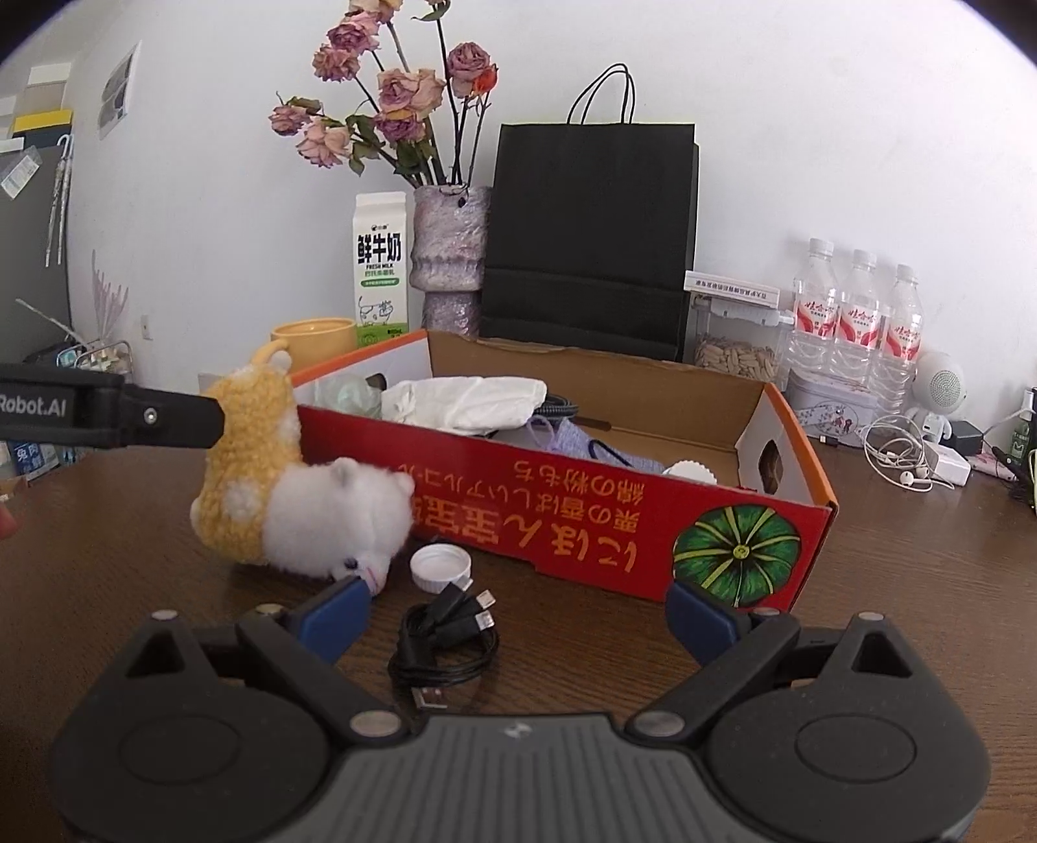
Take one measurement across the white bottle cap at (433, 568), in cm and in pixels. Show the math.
Actual span ≈ 3.0 cm
Opposite edges: (410, 569), (470, 567)
Span in the image = sqrt((470 - 410)^2 + (569 - 567)^2) = 60 px
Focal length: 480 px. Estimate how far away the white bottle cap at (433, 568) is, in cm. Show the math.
Depth = focal length * actual span / span in the image = 480 * 3.0 / 60 = 24.0 cm
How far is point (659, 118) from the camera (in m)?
0.50
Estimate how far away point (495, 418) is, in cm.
27.0
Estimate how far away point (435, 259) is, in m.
0.59
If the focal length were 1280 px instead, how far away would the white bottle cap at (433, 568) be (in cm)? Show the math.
Depth = focal length * actual span / span in the image = 1280 * 3.0 / 60 = 64.0 cm
